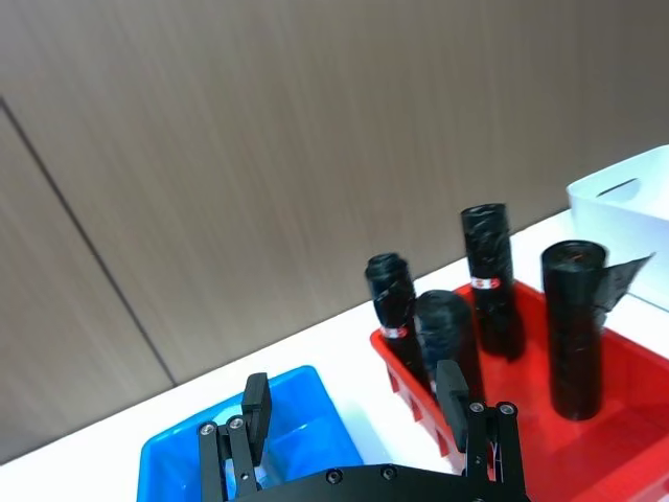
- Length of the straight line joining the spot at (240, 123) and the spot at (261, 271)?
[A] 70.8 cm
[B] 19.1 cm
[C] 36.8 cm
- B
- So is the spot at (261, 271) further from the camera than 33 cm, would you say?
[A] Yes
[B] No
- A
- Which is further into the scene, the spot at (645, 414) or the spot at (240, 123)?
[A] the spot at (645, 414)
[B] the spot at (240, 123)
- B
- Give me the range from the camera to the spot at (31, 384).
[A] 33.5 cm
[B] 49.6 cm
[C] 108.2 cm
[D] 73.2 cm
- B
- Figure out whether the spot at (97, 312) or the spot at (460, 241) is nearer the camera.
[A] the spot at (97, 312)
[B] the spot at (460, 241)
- A
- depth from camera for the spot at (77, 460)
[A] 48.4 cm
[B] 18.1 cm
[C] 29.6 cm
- A
